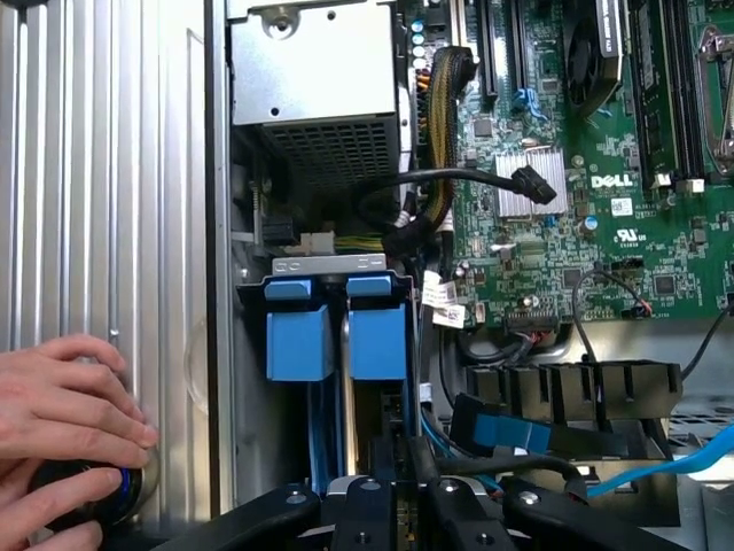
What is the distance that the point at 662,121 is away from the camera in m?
0.28

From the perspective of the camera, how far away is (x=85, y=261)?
35.8 centimetres

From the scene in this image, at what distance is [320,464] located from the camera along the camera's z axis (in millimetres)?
193

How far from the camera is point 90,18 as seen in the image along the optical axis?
0.37 meters

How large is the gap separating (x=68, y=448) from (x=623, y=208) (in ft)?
1.27

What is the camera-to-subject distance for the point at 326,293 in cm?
18.1

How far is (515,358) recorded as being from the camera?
0.936 ft

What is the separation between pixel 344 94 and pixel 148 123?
26.3cm

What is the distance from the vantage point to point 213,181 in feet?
0.55

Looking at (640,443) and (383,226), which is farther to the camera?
(383,226)

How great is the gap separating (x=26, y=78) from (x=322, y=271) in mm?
375

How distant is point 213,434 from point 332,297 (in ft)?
0.22

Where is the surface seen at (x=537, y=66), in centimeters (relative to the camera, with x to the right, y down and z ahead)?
(11.9, -14.9, 31.0)

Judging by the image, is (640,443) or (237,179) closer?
(237,179)

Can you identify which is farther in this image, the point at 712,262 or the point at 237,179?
the point at 712,262

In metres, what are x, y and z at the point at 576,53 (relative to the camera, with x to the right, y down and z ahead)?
(0.128, -0.138, 0.272)

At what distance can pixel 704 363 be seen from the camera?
0.984 feet
